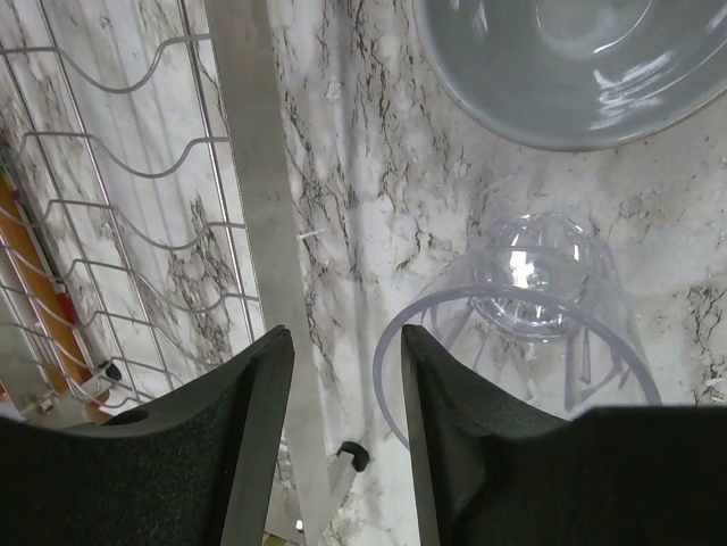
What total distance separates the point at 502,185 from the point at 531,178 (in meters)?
0.012

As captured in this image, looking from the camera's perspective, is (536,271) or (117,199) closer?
(536,271)

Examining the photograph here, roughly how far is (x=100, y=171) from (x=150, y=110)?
2.94 inches

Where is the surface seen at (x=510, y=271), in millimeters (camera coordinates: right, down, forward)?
(65, -4, 203)

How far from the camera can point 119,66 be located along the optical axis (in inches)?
9.88

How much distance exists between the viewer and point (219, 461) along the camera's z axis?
0.074 meters

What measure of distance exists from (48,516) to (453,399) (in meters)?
0.063

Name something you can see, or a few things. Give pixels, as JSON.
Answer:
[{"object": "clear cup", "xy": [534, 307]}]

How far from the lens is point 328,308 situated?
0.877 feet

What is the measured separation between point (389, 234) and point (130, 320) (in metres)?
0.261

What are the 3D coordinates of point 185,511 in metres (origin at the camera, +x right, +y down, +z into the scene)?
(-0.026, 0.033, 0.063)

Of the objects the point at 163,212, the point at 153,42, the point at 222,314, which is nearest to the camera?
the point at 153,42

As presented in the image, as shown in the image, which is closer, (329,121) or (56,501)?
(56,501)

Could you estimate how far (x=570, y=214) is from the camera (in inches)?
7.27

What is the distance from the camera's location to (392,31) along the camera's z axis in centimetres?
18.2

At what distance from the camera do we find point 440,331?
0.779 feet

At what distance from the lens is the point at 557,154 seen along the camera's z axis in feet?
0.578

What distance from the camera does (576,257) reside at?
18.9 cm
